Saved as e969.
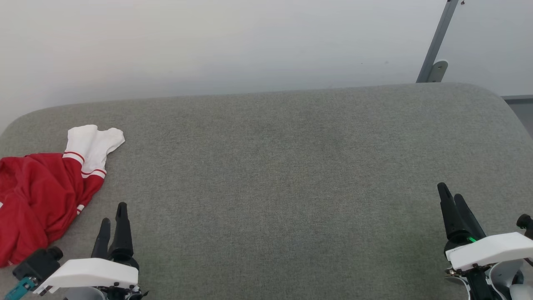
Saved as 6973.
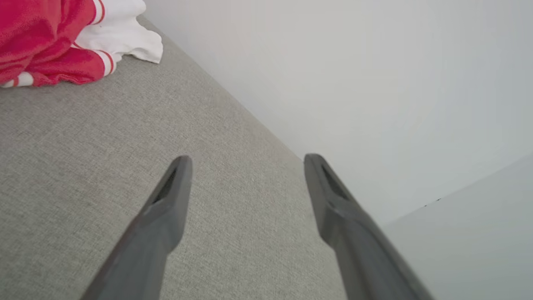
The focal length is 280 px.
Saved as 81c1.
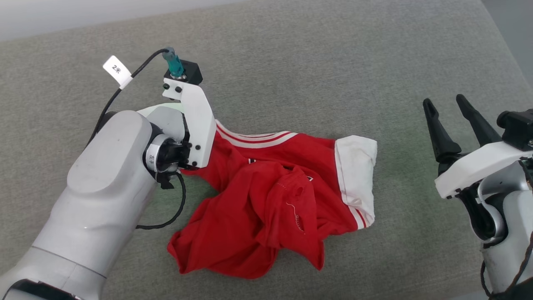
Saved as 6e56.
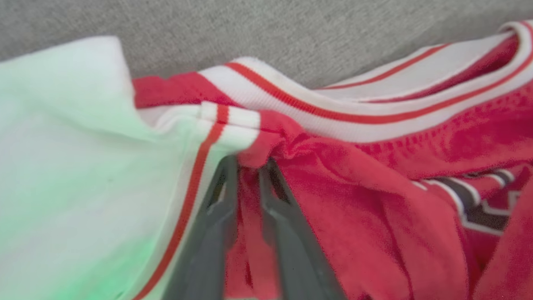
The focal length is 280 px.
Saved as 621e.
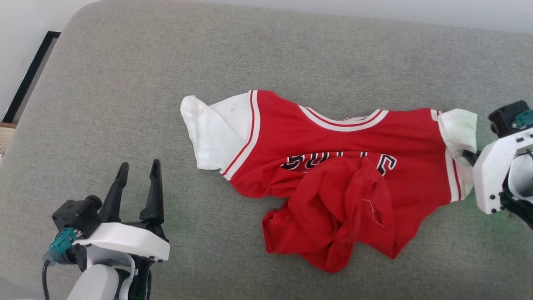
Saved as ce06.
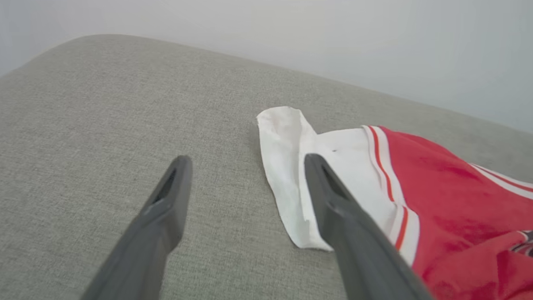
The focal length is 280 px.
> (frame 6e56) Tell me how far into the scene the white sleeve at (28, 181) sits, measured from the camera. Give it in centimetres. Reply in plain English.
Depth: 9.1cm.
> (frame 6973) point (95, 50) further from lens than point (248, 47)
no
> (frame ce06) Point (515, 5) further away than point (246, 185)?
yes
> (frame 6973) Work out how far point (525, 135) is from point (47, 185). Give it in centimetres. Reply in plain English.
90.0cm
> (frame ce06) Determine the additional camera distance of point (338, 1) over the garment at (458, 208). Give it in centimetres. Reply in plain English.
Around 24.0cm, I think.
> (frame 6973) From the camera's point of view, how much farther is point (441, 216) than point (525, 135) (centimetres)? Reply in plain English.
by 17.5cm
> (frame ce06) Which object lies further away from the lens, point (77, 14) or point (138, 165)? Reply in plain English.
It would be point (77, 14).
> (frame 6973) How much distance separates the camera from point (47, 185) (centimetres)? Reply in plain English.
Around 16.6cm.
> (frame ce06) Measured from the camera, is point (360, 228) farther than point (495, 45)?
no
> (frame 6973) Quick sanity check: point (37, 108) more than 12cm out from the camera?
yes
